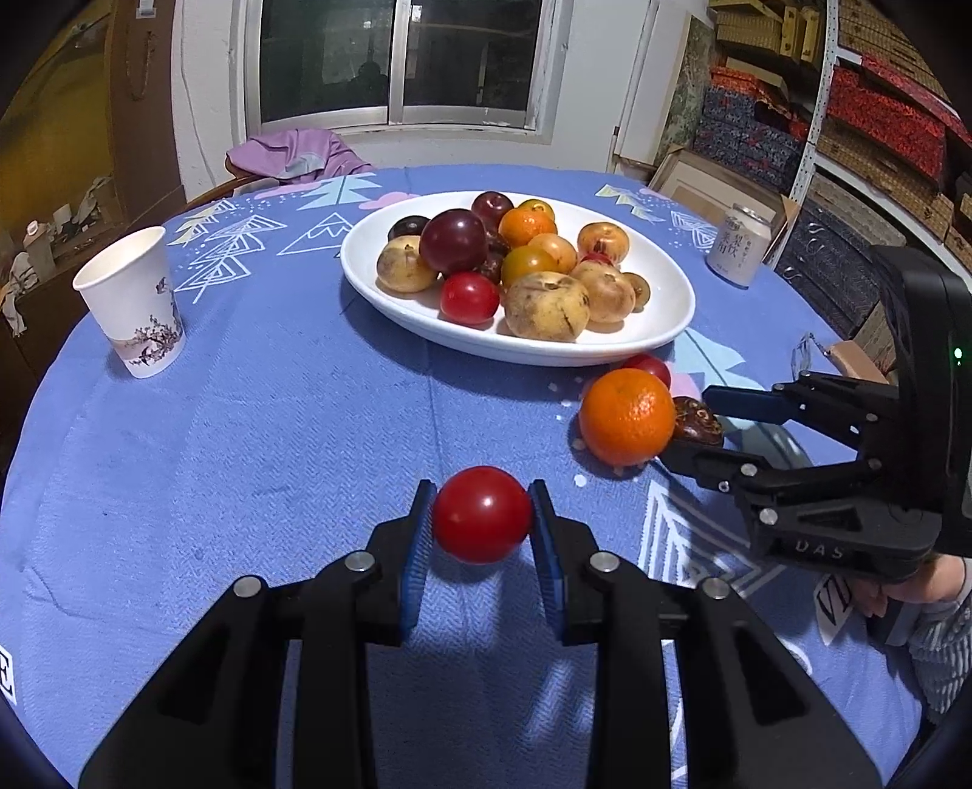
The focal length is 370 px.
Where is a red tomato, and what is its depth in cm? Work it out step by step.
Location: (480, 510)
Edges: (454, 556), (509, 474)
Size in pixels = √((509 − 454)² + (556 − 474)²) = 99 px
Real size ≈ 2.9 cm
Depth = focal length × real size ÷ size in pixels = 370 × 2.9 ÷ 99 = 10.8 cm
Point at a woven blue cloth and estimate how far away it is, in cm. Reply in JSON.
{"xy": [298, 420], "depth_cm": 17.1}
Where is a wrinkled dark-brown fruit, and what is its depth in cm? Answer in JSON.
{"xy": [697, 423], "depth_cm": 16.5}
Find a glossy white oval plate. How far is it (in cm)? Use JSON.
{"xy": [501, 346], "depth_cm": 16.8}
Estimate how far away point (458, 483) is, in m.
0.107
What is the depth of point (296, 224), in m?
0.333
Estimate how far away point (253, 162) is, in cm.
73.4
